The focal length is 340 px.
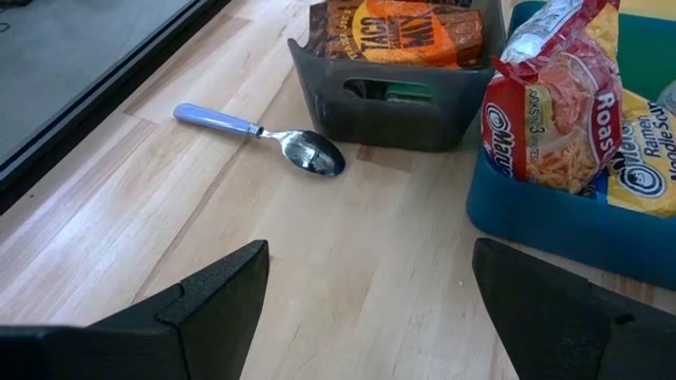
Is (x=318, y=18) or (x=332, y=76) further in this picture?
(x=318, y=18)

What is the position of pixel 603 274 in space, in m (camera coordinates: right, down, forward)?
(0.163, 0.051, 0.210)

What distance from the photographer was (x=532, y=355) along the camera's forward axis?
3.11 inches

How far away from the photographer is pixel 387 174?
258 mm

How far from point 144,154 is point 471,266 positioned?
26.4 cm

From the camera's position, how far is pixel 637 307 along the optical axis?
63 mm

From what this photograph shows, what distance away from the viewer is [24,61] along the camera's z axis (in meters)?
1.837

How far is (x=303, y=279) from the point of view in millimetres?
216

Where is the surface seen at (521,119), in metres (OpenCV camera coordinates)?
(0.079, -0.032, 0.150)

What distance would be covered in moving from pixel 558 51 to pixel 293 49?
0.147 m

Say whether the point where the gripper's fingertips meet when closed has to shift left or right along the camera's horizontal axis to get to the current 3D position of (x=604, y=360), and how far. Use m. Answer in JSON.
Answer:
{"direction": "right", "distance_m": 0.036}

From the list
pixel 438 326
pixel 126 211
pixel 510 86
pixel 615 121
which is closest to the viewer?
pixel 510 86

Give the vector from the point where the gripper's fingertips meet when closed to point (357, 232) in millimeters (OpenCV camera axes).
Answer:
(1, 8, 123)

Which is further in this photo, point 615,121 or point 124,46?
point 124,46

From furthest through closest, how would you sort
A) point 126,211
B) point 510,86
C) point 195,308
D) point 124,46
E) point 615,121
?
point 124,46
point 126,211
point 615,121
point 510,86
point 195,308

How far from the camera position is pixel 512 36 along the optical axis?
0.181 meters

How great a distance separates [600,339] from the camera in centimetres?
6.0

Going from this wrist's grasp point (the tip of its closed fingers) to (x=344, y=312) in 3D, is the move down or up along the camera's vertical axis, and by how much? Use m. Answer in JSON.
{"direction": "down", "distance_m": 0.052}

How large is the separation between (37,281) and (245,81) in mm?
223

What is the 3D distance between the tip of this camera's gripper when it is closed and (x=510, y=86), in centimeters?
9.8

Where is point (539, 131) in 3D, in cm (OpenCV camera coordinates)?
(8.9, -2.8, 15.2)

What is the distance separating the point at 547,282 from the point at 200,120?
282 millimetres

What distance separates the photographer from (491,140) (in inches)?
6.63

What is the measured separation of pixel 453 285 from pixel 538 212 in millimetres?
65

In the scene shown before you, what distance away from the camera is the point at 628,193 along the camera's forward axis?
18.1 cm

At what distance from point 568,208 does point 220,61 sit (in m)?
0.327

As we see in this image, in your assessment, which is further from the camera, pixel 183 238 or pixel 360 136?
pixel 360 136
